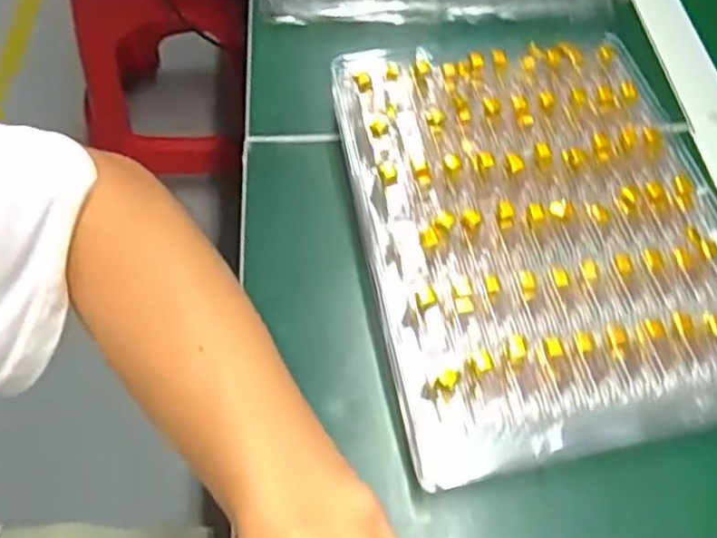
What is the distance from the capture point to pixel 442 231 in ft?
1.250

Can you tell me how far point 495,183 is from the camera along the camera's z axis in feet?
1.319

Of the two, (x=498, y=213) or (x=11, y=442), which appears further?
(x=11, y=442)

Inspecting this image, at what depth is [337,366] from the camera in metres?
0.374

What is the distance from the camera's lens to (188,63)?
62.73 inches

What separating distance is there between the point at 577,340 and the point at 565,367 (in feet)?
0.047

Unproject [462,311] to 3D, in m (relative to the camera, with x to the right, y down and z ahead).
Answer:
(0.052, 0.021, 0.358)

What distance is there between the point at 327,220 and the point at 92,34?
2.960 feet

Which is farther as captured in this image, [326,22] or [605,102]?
[326,22]

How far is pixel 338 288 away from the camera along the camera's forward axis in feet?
1.338

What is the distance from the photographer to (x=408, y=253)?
37.1cm

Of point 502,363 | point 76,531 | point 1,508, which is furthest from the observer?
point 1,508

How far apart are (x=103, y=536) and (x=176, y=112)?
1.029m

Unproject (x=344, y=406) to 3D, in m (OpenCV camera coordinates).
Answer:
(-0.005, 0.066, 0.360)

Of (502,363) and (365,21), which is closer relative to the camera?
(502,363)

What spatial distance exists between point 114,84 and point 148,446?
81.2 cm

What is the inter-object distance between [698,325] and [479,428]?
12.4cm

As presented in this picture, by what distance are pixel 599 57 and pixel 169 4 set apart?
0.823 m

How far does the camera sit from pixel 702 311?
1.169 ft

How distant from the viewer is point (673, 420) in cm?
33.9

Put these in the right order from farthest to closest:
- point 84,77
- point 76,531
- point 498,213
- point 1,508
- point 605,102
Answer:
point 84,77 > point 1,508 > point 76,531 > point 605,102 > point 498,213

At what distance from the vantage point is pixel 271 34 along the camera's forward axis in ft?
1.747

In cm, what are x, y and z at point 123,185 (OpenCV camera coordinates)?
(-11.8, -4.3, 38.4)
